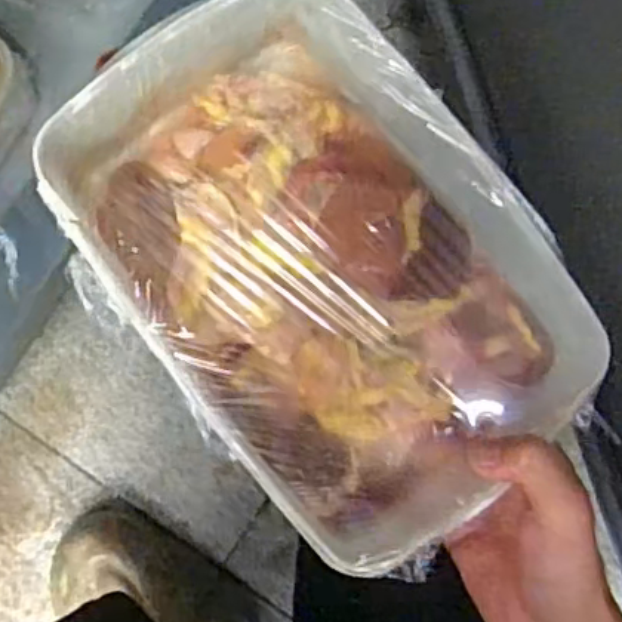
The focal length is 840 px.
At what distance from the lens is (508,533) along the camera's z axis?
1.355 ft

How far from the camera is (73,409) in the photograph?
82.4cm

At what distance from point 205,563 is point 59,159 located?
1.635 feet

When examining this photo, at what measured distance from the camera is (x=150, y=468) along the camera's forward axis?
31.99 inches

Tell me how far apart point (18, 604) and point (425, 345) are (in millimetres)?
577

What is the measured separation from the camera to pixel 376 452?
44.6cm

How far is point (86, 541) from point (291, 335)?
42.7cm

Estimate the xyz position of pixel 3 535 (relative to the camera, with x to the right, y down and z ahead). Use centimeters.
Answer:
(-29.7, 21.7, 83.1)

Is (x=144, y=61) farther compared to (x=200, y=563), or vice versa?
(x=200, y=563)

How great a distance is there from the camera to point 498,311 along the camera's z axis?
0.462 m

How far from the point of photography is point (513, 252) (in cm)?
44.1

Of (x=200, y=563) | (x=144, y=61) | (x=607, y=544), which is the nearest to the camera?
(x=144, y=61)

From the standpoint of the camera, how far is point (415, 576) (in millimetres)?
393

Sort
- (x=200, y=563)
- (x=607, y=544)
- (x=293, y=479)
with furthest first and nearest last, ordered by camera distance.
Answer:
(x=200, y=563) > (x=607, y=544) > (x=293, y=479)

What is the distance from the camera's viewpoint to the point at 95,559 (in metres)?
0.759

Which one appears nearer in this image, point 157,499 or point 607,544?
point 607,544

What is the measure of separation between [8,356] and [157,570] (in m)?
0.278

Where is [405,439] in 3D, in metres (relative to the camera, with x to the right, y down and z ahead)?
(0.050, 0.068, 0.446)

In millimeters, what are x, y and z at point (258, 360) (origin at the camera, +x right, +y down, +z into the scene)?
(-27, 26, 440)

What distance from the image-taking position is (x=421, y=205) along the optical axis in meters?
0.461

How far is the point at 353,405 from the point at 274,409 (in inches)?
1.61

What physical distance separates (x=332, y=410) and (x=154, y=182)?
156 millimetres

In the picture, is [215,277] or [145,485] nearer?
[215,277]
